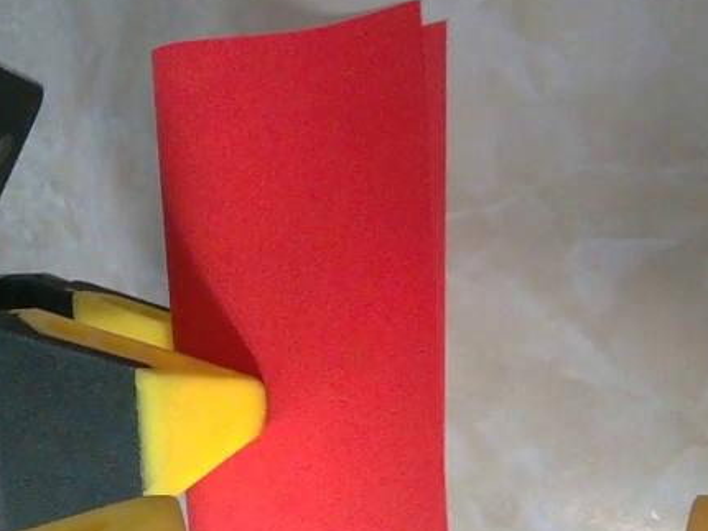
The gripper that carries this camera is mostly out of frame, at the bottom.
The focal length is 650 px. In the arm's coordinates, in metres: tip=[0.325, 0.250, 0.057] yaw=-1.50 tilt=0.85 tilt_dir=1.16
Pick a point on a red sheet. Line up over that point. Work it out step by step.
Red sheet: at (303, 138)
Going straight down, the gripper lands at: (607, 449)
Gap right in the image ≈ -0.079 m
Gap up in the image ≈ 0.066 m
Image right, in the arm's axes = (cos(yaw), sin(yaw)) = (cos(-1.50), sin(-1.50)) = (0.071, -0.997)
Image up, in the arm's axes = (-sin(yaw), cos(yaw)) = (0.997, 0.071)
Move = gap right × image right + gap up × image up = -0.079 × (0.071, -0.997) + 0.066 × (0.997, 0.071) = (0.060, 0.083) m
New position = tip + move = (0.325, 0.250) + (0.060, 0.083) = (0.385, 0.333) m
Distance to move = √(0.060² + 0.083²) = 0.102 m
Lined up to begin with (within 0.02 m)? 0.102 ≥ 0.02, so no
